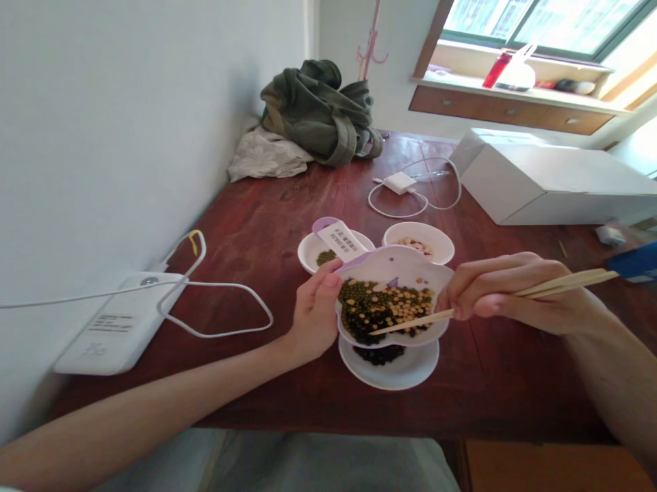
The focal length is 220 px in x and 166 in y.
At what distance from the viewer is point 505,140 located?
1.626 ft

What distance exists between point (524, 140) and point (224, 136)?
73.1cm

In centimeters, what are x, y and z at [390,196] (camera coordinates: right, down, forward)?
(15.2, -16.0, 51.3)

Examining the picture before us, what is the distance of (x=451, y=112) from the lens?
143.1 cm

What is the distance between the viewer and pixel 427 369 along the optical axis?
0.234 meters

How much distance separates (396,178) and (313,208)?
22.2 cm

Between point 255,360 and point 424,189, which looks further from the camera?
point 424,189

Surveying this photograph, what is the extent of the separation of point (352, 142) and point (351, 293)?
0.473 meters

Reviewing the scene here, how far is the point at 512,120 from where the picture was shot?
1.447m

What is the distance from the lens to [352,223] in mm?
450

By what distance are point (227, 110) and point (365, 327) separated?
0.602m

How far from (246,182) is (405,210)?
0.375 m

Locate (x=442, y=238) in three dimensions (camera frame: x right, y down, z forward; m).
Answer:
(0.198, -0.018, 0.359)

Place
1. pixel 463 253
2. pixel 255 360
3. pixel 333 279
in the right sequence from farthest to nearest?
pixel 463 253
pixel 255 360
pixel 333 279

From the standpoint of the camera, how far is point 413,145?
70.0 cm

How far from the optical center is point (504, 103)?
132.4cm

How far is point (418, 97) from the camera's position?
1371 mm

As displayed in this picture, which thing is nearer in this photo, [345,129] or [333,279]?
[333,279]

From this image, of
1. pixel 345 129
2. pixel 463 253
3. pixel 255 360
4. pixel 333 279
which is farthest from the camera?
pixel 345 129

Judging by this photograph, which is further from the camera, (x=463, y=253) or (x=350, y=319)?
(x=463, y=253)

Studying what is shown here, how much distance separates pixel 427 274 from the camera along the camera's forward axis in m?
0.255

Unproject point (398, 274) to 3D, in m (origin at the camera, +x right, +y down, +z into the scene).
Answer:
(0.086, 0.045, 0.257)

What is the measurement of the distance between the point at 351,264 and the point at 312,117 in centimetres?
56.5
